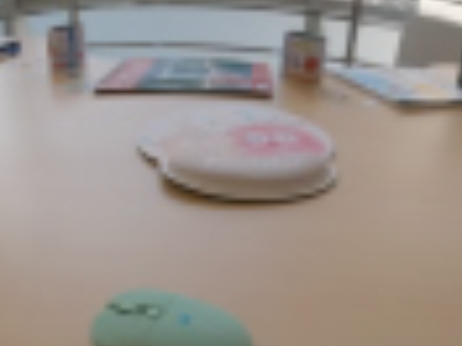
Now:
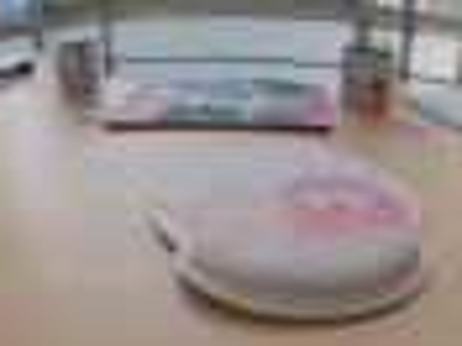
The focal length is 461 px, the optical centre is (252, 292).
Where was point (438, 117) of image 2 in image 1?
[359, 87]
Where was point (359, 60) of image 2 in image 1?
[296, 42]
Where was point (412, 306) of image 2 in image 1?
[319, 202]
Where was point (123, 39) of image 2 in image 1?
[90, 25]
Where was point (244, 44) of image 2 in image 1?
[201, 31]
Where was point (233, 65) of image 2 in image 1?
[190, 51]
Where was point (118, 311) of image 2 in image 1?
[119, 200]
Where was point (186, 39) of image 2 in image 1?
[147, 26]
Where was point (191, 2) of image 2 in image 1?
out of view
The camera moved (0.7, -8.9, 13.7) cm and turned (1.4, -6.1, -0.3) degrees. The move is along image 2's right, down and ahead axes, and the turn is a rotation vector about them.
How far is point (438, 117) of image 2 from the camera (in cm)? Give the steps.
Same point in image 1: (359, 87)
Lens distortion: too large to triangulate
Depth by eye ≈ 57.2 cm
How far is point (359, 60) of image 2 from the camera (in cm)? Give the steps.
Same point in image 1: (296, 42)
Lens distortion: too large to triangulate
Depth by eye ≈ 52.5 cm
